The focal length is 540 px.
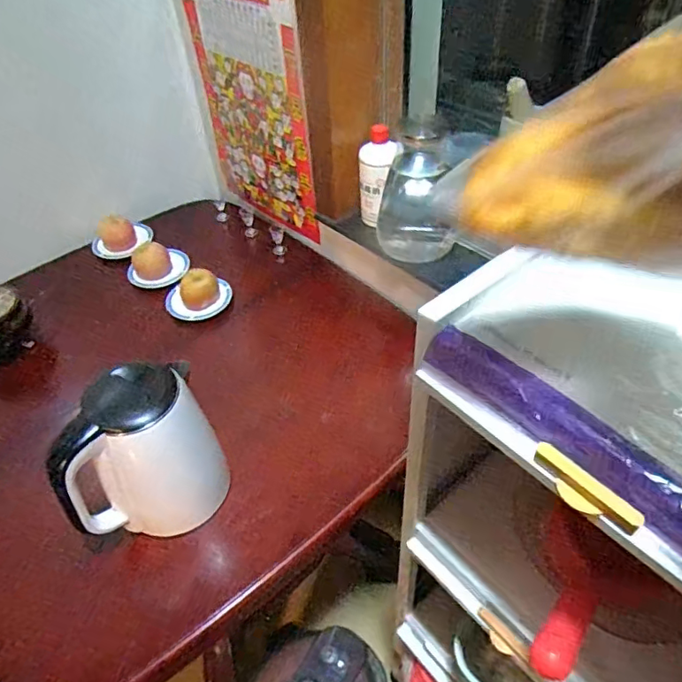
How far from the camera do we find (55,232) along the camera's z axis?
1.27m

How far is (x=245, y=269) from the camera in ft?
4.11

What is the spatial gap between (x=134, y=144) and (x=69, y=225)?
0.845ft

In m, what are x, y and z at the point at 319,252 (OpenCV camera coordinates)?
(-0.048, -0.199, 1.226)

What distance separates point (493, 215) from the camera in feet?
0.99

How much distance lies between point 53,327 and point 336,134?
65.1 centimetres

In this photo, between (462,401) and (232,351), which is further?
(232,351)

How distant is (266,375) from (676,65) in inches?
36.52

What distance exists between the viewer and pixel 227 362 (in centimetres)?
111.1

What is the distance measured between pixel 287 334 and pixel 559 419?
2.636 ft

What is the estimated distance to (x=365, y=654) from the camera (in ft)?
3.64

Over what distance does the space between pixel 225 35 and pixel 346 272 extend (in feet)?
1.80

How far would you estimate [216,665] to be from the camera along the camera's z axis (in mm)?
1267

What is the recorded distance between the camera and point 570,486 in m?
0.38

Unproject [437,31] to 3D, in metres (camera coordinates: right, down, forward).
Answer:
(0.181, -0.583, 1.020)

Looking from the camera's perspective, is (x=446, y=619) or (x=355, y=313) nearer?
(x=446, y=619)

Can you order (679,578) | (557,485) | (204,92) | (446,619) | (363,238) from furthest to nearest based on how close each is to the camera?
1. (204,92)
2. (363,238)
3. (446,619)
4. (557,485)
5. (679,578)

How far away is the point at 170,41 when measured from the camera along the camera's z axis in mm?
1234

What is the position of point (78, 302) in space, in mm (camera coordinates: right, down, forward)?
(-526, -78, 1090)

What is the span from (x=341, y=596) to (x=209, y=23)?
4.524 feet

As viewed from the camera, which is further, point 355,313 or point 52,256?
point 52,256

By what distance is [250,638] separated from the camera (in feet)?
4.31

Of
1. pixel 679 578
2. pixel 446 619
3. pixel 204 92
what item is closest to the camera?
pixel 679 578
